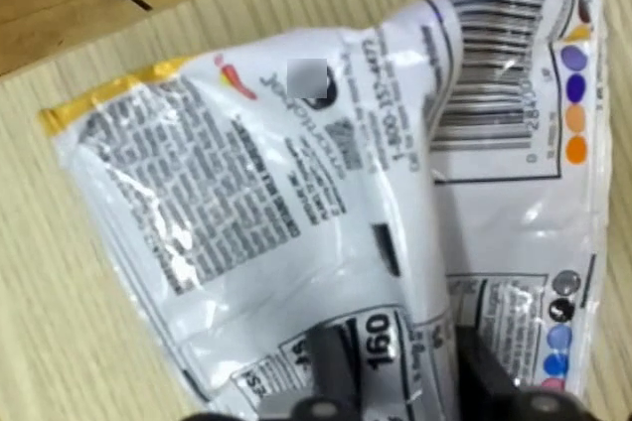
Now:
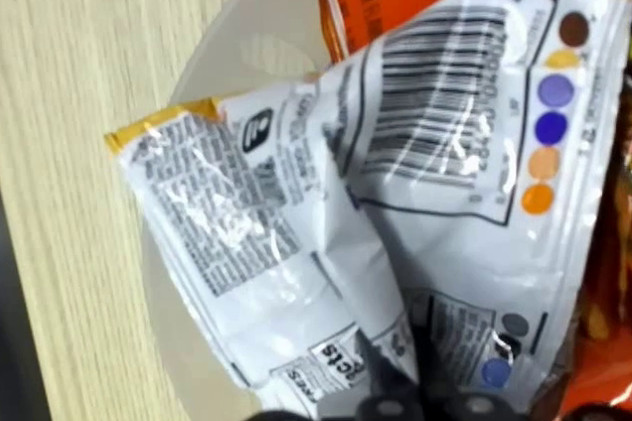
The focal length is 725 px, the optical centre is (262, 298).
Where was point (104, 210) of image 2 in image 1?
out of view
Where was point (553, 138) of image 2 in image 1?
moved
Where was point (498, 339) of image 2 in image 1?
moved
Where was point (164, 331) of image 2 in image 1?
out of view
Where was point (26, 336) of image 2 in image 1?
out of view
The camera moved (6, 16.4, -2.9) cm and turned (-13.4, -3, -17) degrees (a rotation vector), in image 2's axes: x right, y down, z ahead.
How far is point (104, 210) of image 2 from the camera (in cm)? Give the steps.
In image 1: out of view, so can't triangulate
Estimated depth: about 29.2 cm
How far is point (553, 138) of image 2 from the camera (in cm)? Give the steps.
In image 1: it moved, so can't triangulate
Estimated depth: about 13.4 cm
